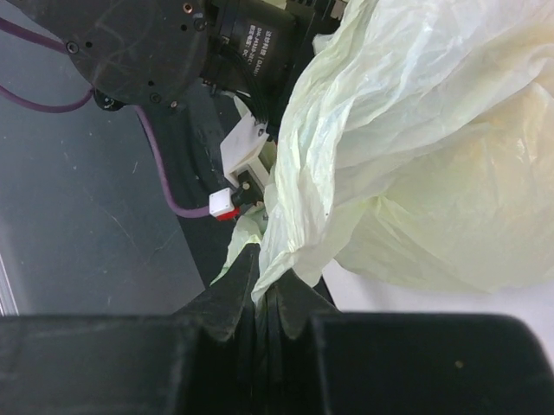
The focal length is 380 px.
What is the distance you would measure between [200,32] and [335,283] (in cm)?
26.0

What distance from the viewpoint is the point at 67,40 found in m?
0.14

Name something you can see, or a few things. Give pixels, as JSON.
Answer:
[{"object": "bag", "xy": [441, 147]}]

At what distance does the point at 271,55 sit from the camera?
22.0 cm

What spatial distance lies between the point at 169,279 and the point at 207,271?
0.06m

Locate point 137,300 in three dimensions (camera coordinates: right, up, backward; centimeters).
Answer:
(-17.4, -11.6, -46.4)

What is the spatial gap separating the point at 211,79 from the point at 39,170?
44.4 cm

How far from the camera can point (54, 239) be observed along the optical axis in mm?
534

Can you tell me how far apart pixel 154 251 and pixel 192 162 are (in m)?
0.12

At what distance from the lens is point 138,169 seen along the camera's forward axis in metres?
0.45

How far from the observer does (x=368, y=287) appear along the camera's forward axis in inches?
13.29

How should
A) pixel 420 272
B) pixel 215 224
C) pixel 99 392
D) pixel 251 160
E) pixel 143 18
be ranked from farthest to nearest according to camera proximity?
pixel 215 224 > pixel 420 272 > pixel 251 160 > pixel 143 18 > pixel 99 392

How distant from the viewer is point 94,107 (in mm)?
481

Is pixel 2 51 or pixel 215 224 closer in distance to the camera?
pixel 215 224

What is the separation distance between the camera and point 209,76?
0.736 feet

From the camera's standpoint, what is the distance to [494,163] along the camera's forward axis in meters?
0.28

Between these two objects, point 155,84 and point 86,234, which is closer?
point 155,84

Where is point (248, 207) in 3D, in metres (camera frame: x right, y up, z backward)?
(-0.022, 0.000, -0.287)
